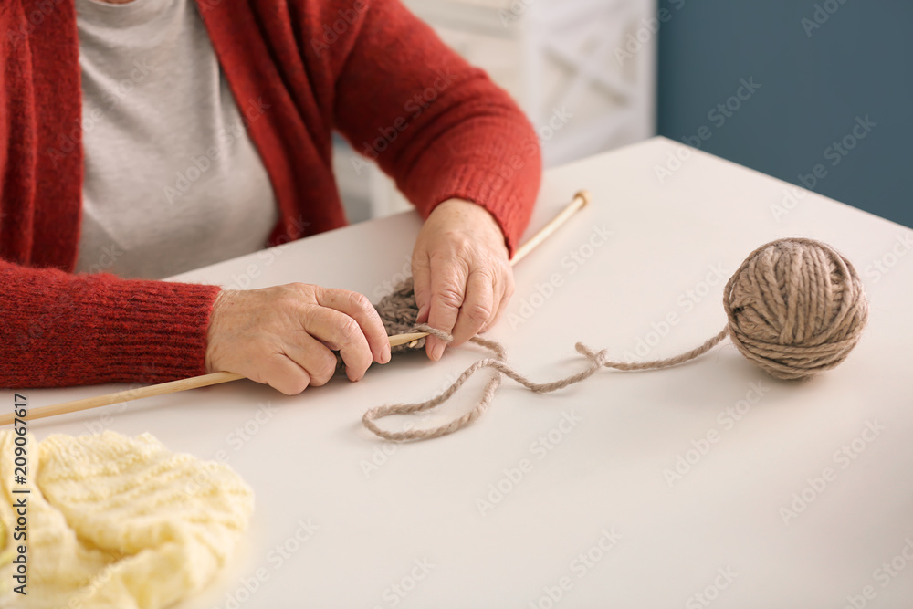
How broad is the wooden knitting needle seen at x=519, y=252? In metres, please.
0.008m
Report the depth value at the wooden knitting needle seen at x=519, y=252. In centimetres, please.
91.8cm
